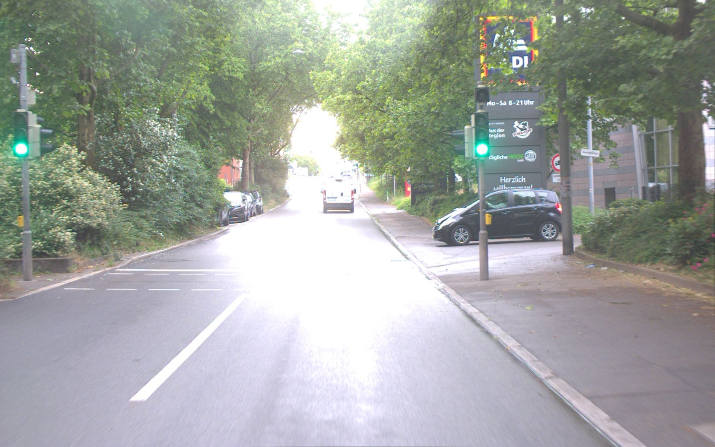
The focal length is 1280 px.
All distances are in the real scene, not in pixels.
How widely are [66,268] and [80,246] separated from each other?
87 cm

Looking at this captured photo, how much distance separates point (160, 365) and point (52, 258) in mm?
14428

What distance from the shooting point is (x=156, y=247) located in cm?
3344

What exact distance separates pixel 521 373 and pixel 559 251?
63.5 feet

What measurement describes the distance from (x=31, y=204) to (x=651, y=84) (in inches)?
499

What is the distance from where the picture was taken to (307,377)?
10.9 m

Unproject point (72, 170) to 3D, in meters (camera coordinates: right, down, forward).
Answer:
(-5.89, -1.01, 26.57)

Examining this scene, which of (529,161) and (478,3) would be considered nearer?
(478,3)

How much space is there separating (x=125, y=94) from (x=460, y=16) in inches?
427

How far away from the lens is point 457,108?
44.5m

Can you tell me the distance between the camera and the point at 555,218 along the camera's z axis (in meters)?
36.6

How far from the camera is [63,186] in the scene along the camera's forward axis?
86.9ft

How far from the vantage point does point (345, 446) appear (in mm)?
8030

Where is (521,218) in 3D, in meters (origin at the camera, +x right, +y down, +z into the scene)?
(4.79, -0.02, 36.63)

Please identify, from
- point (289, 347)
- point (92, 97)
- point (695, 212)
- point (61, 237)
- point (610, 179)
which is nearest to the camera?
point (289, 347)

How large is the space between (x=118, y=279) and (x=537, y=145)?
912 inches

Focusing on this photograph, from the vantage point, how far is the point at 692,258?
799 inches

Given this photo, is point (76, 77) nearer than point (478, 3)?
No

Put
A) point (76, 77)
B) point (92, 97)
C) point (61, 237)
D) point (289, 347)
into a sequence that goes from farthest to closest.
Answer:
point (92, 97), point (76, 77), point (61, 237), point (289, 347)

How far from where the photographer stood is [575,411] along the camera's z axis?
964cm

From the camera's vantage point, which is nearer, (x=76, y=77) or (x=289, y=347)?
(x=289, y=347)

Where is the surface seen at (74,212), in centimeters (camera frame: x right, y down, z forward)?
(-580, -12, 2634)

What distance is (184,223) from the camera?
37.8 metres
